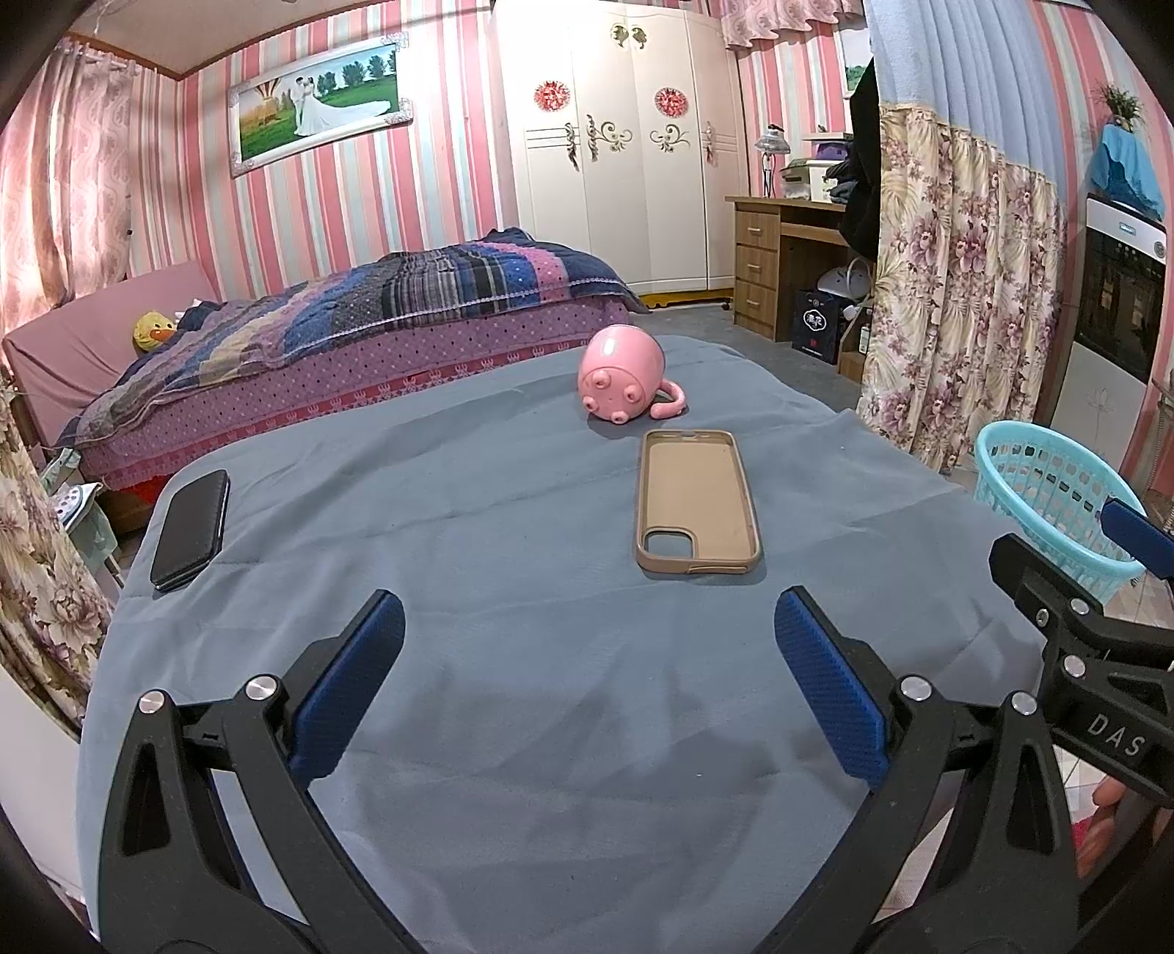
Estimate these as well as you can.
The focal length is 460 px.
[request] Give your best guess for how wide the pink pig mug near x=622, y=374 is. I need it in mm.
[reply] Roughly 83 millimeters.
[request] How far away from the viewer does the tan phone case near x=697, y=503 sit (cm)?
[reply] 30.2 centimeters.
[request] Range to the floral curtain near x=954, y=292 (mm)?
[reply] Somewhere near 708 millimeters.
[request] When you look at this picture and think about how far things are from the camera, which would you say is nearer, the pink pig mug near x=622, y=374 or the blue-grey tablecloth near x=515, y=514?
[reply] The nearer one is the blue-grey tablecloth.
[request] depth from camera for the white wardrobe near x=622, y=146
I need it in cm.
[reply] Estimated at 219.1 centimeters.
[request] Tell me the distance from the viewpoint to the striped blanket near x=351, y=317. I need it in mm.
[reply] Estimated at 1098 millimeters.
